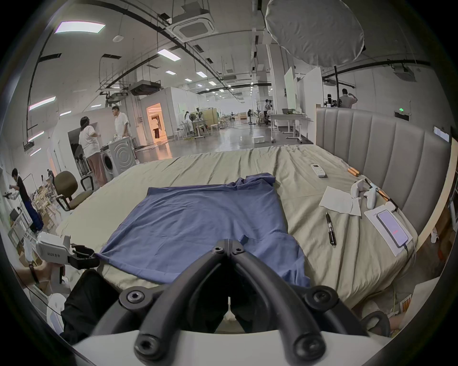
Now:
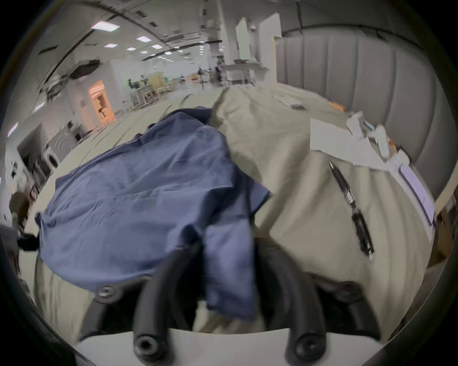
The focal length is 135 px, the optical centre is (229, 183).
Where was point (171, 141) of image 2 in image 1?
[257, 193]
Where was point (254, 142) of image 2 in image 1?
[294, 200]
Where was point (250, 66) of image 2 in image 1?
[296, 117]
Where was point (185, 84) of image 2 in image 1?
[235, 122]
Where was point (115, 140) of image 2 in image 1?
[206, 177]
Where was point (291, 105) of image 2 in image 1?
[318, 175]
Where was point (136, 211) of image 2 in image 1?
[249, 220]
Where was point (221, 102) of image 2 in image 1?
[277, 166]
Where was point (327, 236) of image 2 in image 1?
[314, 235]
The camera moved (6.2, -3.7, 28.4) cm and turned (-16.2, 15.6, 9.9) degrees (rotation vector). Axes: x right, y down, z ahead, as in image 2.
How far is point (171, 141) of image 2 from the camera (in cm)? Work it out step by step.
Match in image 1: (257, 193)
Lens distortion: too large to triangulate
Depth by eye: about 20.9 cm
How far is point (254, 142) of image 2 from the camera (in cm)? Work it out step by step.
Match in image 1: (294, 200)
Lens distortion: too large to triangulate
Depth by eye: about 20.9 cm
